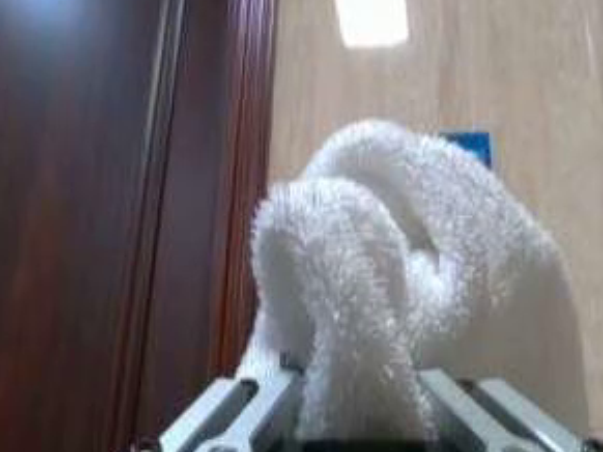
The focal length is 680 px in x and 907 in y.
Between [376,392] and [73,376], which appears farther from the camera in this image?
[73,376]

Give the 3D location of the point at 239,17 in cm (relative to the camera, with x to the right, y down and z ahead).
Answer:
(-8.8, -22.2, 92.9)

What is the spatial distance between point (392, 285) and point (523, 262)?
0.164 feet

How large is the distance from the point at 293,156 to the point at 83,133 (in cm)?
38.8

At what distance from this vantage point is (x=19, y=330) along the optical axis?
0.974 metres

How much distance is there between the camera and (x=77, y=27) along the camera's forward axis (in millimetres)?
1125

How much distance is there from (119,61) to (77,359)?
37.2 centimetres

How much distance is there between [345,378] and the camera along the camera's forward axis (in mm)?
171

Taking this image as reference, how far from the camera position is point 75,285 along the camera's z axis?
981 millimetres

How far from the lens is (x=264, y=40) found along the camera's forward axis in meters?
0.912

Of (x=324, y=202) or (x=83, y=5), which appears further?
(x=83, y=5)

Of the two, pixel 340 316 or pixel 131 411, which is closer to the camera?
pixel 340 316

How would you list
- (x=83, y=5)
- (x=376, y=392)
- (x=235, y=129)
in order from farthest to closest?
(x=83, y=5)
(x=235, y=129)
(x=376, y=392)

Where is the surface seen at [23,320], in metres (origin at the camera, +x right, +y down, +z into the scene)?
(-0.400, 0.100, 0.977)

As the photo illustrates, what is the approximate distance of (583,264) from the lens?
0.765 meters

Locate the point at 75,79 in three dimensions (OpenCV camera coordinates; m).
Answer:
(-0.373, -0.182, 1.093)

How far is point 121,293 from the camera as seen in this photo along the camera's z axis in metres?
0.963

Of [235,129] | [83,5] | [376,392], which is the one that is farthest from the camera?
[83,5]

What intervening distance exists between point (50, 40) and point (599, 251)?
891 millimetres

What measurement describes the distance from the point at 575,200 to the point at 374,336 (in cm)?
69.3

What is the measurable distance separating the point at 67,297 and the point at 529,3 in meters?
0.721

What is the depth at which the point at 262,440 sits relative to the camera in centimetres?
15.9

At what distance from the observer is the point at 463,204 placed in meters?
0.210
